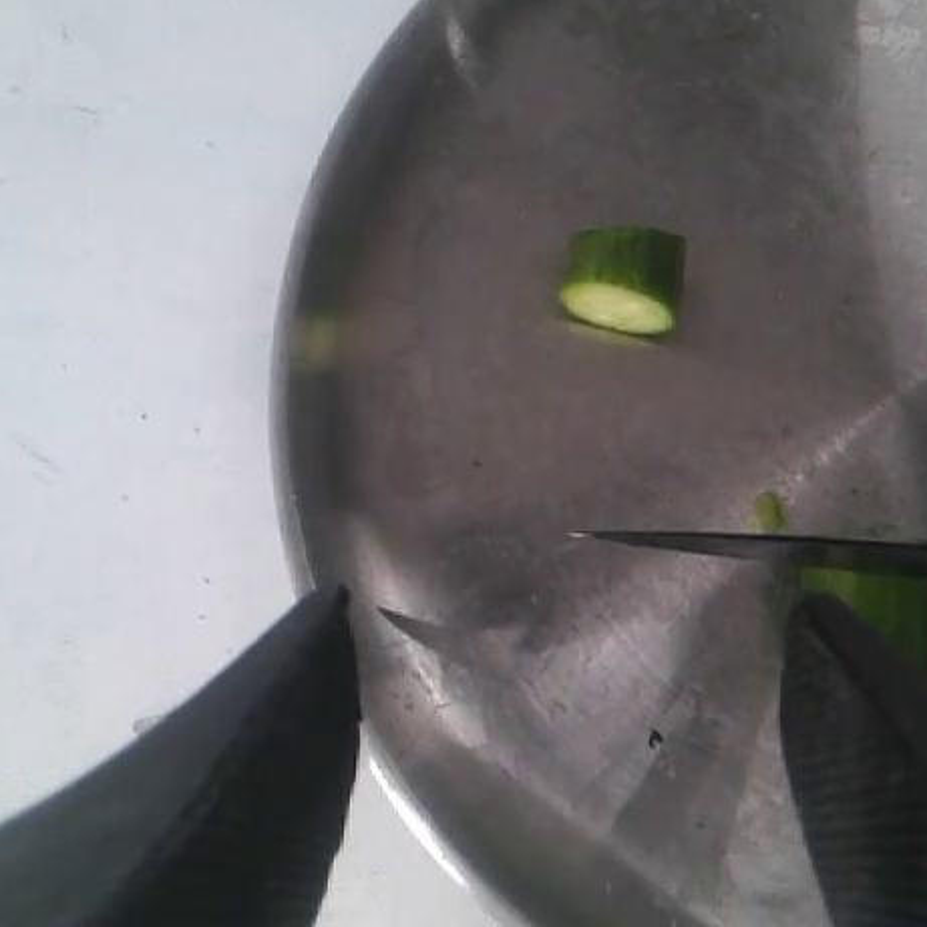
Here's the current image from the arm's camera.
Q: If this photo were flipped top to bottom, which half would the slice near column 624, row 282 appear in, right or left? Format: JSON
A: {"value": "right"}
Q: Is the x-value of the slice near column 624, row 282 larger than that of the vegetable near column 895, row 610 in the image? Format: JSON
A: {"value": "no"}
Q: Imagine arms parked at each side of the frame. Which arm, left or right, would need to stretch more to reach the vegetable near column 895, row 610? Format: JSON
A: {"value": "left"}
